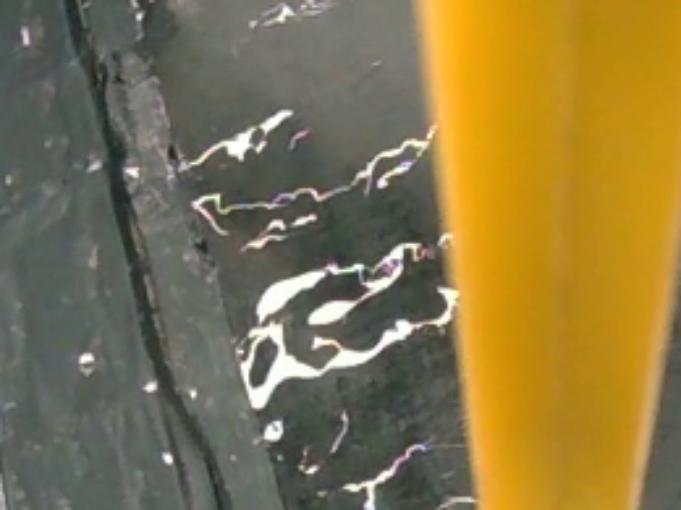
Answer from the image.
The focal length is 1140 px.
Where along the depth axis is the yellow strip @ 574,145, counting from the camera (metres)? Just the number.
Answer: 0.050
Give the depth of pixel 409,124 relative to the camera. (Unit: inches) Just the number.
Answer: 15.6
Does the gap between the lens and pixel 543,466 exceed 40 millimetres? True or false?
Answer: True
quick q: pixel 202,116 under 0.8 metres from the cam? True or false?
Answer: True
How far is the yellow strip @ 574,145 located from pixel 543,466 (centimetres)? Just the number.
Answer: 2.2
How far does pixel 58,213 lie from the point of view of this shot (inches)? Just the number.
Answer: 17.7
